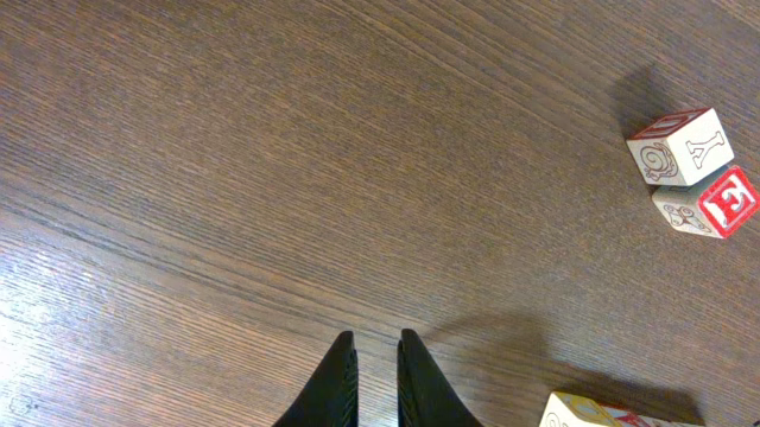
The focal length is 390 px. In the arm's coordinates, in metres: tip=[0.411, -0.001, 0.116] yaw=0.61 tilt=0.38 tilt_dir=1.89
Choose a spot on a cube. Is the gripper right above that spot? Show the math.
Cube: at (679, 148)
Spot straight below the gripper: (355, 253)
Offset right in the picture: about 0.167 m
Offset up in the picture: about 0.060 m
Picture right, in the arm's axes = (cos(yaw), sin(yaw)) = (cos(0.61), sin(0.61)) = (0.820, 0.573)
Picture up, in the arm's axes = (-sin(yaw), cos(yaw)) = (-0.573, 0.820)
Move = offset right * picture right + offset up * picture up = 0.167 * (0.820, 0.573) + 0.060 * (-0.573, 0.820) = (0.103, 0.145) m
Goal = tip + move = (0.411, -0.001) + (0.103, 0.145) = (0.514, 0.144) m
Distance to move = sqrt(0.103^2 + 0.145^2) = 0.178 m
Lined up (within 0.02 m)? 0.178 >= 0.02, so no
